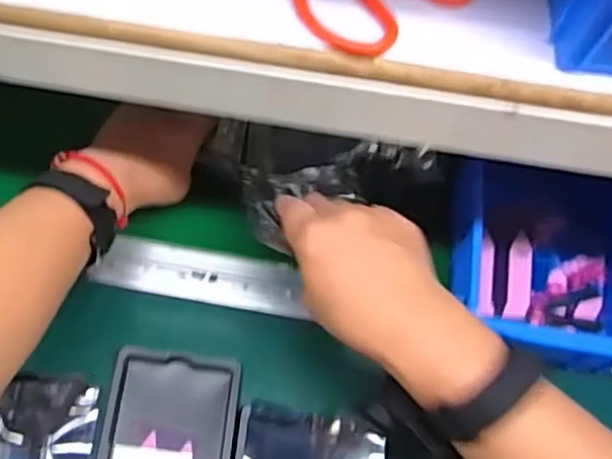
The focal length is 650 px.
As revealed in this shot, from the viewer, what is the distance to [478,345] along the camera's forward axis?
1.210 ft

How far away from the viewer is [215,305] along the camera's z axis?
513 mm

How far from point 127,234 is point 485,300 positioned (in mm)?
286

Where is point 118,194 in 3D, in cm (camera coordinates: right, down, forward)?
(-13.0, -2.4, 43.9)

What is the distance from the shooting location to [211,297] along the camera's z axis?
1.692ft

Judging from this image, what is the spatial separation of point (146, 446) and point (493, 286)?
0.290 metres

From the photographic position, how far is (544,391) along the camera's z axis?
0.358m

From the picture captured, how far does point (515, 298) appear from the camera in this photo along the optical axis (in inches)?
20.72

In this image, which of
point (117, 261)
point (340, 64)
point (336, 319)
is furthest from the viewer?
point (117, 261)

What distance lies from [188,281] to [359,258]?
181 millimetres

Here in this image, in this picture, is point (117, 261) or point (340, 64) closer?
point (340, 64)

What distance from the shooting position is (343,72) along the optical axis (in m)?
0.348

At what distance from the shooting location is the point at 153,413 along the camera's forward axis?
1.476 feet

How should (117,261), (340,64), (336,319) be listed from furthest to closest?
(117,261)
(336,319)
(340,64)

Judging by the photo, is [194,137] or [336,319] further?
[194,137]

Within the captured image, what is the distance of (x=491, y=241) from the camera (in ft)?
1.789

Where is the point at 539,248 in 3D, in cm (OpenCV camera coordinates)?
(17.6, 1.8, 54.8)

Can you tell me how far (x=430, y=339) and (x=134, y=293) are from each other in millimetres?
241

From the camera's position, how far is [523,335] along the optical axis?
500 millimetres

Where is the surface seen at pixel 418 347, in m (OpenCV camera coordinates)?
(0.060, 0.066, 0.370)

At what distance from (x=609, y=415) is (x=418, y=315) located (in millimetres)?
295

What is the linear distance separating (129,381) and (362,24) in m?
0.282
